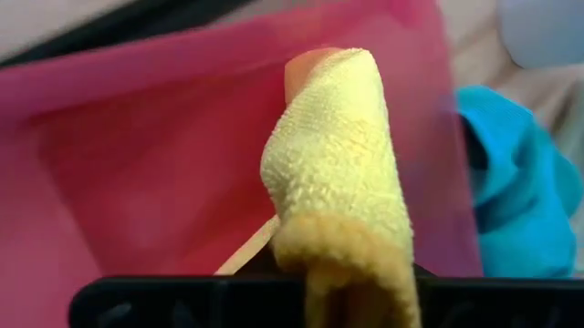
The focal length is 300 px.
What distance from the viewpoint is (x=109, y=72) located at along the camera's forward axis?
5.15 inches

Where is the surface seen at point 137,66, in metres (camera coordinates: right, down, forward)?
(-0.072, -0.046, 0.135)

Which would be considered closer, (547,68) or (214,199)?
(214,199)

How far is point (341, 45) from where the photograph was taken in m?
0.179

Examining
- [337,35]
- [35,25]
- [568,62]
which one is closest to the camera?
[35,25]

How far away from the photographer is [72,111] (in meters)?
0.132

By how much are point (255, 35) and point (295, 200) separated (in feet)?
0.376

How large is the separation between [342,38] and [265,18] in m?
0.049

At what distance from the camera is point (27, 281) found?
0.438ft

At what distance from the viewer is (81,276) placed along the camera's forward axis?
0.463 feet

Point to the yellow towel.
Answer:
(338, 164)

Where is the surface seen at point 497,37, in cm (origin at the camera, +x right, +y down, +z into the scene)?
(16.5, -10.5, 23.7)

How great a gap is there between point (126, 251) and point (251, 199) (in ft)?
0.224

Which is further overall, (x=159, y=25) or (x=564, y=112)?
(x=564, y=112)

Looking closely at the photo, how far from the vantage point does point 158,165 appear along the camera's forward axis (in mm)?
149

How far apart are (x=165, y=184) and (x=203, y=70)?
61 mm

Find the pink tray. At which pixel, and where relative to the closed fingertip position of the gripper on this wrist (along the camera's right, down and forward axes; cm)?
(137,182), offset (-8.8, -1.1, 3.6)

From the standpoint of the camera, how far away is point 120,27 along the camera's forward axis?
132mm

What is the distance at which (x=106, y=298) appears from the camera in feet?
0.112
